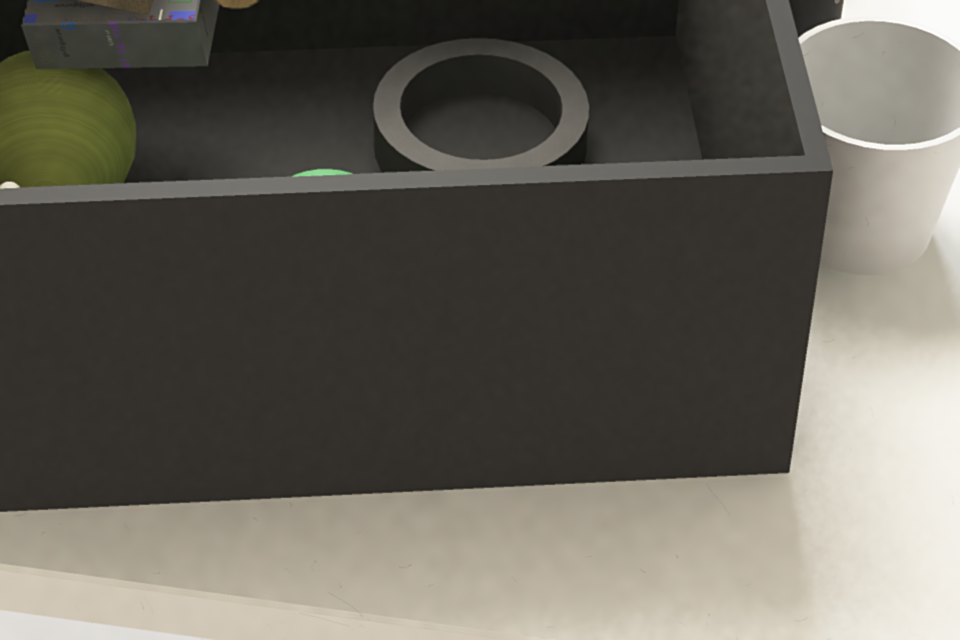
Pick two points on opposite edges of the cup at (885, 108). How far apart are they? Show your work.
Physical span ≈ 11.4 cm
Edge pixels: (877, 17), (900, 269)
Span in the image = sqrt((900 - 877)^2 + (269 - 17)^2) = 253 px
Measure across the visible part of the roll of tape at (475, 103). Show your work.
Physical span ≈ 10.1 cm
Edge pixels: (373, 107), (587, 99)
Span in the image = sqrt((587 - 373)^2 + (107 - 99)^2) = 214 px
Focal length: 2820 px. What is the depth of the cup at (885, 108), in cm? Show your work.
Depth = focal length * physical span / span in the image = 2820 * 11.4 / 253 = 127.1 cm
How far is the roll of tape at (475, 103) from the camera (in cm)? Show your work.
Depth = focal length * physical span / span in the image = 2820 * 10.1 / 214 = 133.1 cm
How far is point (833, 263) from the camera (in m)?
1.28
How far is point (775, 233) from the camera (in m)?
1.09
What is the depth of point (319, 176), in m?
1.06
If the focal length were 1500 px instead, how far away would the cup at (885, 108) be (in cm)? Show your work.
Depth = focal length * physical span / span in the image = 1500 * 11.4 / 253 = 67.6 cm
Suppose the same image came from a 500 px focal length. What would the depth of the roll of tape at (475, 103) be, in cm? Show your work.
Depth = focal length * physical span / span in the image = 500 * 10.1 / 214 = 23.6 cm
